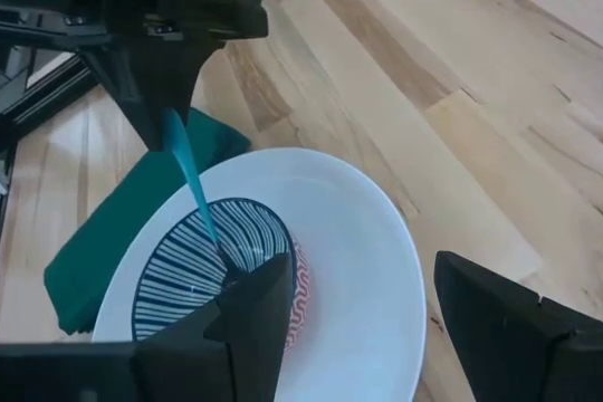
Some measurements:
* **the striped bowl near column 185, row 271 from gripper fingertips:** 190 mm.
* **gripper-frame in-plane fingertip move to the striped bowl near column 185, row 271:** Left by 113 mm; down by 82 mm.
